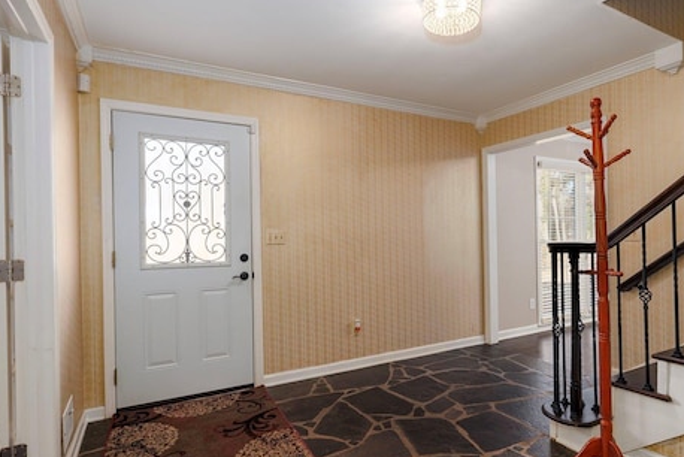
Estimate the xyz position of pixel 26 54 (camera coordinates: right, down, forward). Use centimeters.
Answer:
(-138, -77, 190)

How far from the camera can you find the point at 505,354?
12.5ft

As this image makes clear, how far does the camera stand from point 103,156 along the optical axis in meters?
2.88

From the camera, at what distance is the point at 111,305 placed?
2887mm

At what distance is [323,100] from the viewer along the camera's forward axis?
355 cm

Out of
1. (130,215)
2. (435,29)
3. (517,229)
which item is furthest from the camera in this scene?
(517,229)

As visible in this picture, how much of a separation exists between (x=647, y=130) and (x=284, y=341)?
128 inches

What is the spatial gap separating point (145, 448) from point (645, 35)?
4049 mm

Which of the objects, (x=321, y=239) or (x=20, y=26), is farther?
(x=321, y=239)

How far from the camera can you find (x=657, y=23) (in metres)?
2.41

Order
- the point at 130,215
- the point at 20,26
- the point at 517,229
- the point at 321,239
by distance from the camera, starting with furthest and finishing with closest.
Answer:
the point at 517,229, the point at 321,239, the point at 130,215, the point at 20,26

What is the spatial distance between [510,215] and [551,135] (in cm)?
131

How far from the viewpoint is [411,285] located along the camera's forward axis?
389 centimetres

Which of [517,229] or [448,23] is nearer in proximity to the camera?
[448,23]

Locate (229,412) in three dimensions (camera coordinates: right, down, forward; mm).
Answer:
(-761, 1269, 2796)

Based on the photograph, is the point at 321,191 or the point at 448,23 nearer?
the point at 448,23

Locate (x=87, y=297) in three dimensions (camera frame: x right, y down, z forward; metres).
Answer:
(-1.69, 0.47, 2.83)

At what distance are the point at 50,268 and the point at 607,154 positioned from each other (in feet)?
12.4

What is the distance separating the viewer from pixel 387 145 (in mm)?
3810

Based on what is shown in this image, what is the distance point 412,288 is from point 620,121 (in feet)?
7.42

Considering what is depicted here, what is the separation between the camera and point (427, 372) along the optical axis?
11.2 feet

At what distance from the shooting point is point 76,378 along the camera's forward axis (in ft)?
8.47

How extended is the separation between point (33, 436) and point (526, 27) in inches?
133
